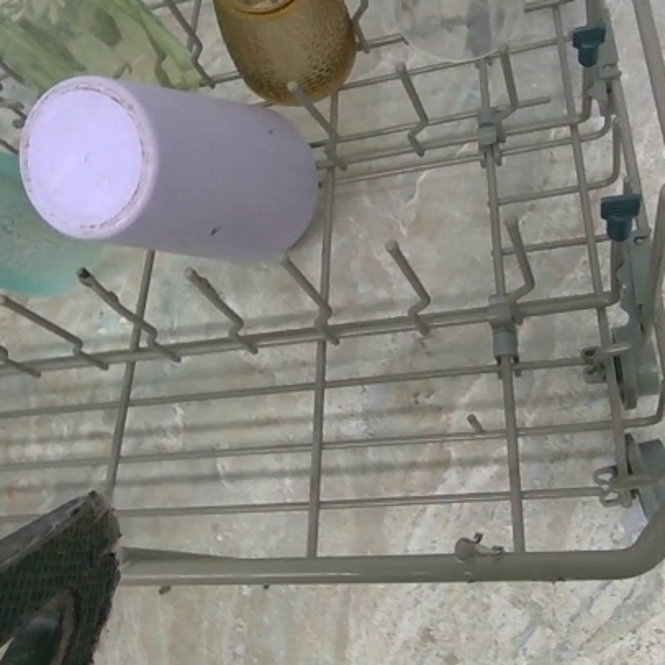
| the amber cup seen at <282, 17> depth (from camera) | 306 mm. |
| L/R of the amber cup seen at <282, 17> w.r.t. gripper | Left. |
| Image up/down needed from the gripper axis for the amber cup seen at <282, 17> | Up. |
